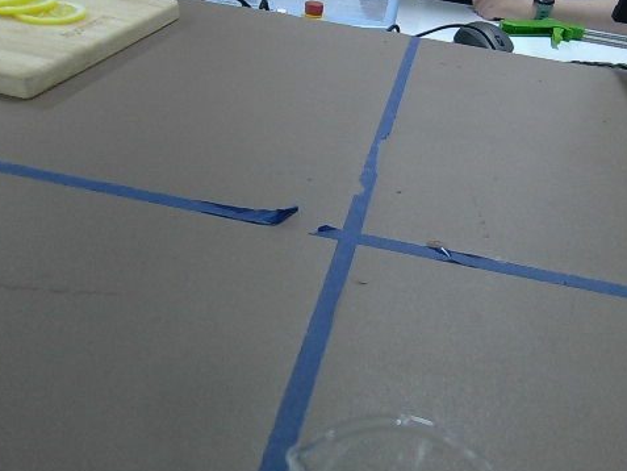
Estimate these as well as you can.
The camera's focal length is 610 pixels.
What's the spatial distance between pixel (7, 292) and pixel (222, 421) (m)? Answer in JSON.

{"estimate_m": 0.115}

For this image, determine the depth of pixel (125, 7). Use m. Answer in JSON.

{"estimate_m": 0.568}

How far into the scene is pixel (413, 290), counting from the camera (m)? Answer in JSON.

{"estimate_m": 0.290}

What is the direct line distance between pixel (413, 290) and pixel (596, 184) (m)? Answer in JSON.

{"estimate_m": 0.191}

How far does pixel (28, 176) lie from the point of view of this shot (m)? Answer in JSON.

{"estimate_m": 0.342}

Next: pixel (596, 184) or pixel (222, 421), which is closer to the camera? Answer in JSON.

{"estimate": "pixel (222, 421)"}

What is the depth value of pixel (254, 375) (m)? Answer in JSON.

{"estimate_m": 0.236}

